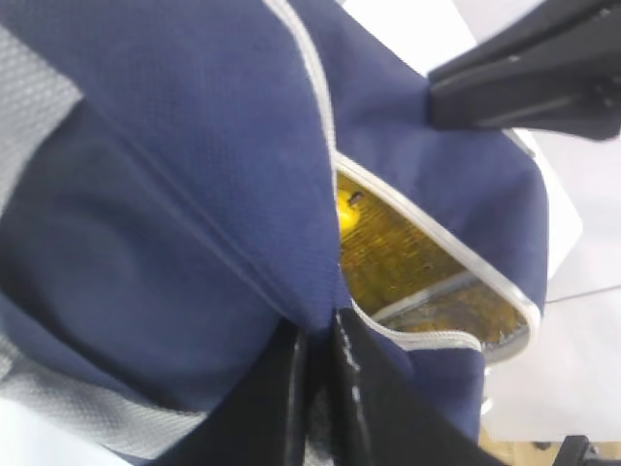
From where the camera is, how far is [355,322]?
0.353 feet

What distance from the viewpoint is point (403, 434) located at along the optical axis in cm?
6.8

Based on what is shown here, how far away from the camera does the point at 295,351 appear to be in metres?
0.09

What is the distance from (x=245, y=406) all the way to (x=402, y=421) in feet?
0.08

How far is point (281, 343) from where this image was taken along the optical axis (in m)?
0.10

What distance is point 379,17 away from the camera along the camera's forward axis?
1.958 feet

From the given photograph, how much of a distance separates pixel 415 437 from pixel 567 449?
1.958 ft

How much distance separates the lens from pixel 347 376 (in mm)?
86

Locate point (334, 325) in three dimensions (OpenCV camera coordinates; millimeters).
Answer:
(5, 24, 107)

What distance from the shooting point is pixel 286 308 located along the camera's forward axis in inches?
3.80

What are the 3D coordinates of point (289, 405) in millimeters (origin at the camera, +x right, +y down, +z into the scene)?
(-3, 30, 77)

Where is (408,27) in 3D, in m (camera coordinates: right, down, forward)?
(0.129, -0.249, 0.631)

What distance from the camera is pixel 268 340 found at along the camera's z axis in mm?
108

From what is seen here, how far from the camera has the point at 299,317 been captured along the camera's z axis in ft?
0.32
